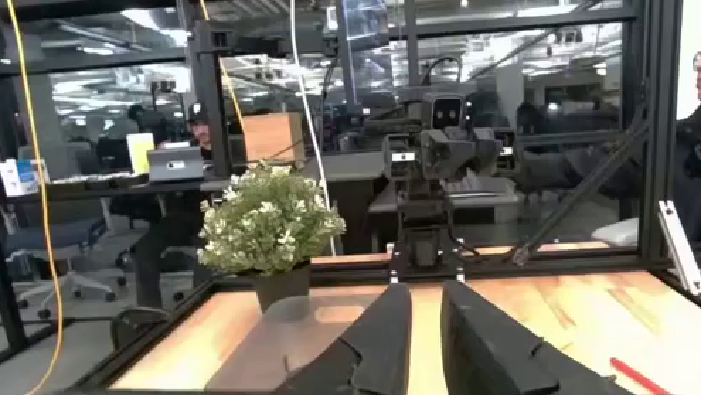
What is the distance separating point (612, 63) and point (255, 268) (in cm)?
310.4

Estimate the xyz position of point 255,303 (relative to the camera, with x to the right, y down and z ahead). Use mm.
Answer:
(-145, 165, 712)

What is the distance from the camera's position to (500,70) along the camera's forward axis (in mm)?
3057

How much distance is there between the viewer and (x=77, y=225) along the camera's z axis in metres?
2.708

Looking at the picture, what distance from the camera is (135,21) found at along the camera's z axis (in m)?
3.084

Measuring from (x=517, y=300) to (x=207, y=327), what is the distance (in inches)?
17.46

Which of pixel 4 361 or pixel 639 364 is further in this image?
pixel 4 361

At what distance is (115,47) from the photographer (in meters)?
3.145

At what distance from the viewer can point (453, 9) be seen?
119.25 inches

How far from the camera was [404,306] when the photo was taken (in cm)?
8.6

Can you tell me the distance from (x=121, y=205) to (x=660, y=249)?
273.3cm

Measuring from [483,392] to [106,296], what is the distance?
3296 millimetres

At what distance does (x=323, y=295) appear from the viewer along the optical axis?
72.5 centimetres

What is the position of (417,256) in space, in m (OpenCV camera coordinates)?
(0.115, 0.102, 0.772)

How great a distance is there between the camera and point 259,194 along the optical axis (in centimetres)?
60.5

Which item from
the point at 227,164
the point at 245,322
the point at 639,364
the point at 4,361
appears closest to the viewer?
the point at 639,364

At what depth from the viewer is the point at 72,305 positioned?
2.930 metres

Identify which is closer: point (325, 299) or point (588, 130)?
point (325, 299)

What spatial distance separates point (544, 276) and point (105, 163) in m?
2.124

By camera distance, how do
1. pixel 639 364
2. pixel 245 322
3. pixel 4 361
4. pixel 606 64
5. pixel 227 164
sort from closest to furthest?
1. pixel 639 364
2. pixel 245 322
3. pixel 227 164
4. pixel 4 361
5. pixel 606 64

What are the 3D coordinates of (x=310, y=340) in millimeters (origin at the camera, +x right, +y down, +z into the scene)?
(-48, 176, 561)

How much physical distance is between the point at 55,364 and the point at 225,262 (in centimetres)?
208.0

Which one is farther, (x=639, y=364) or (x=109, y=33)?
(x=109, y=33)
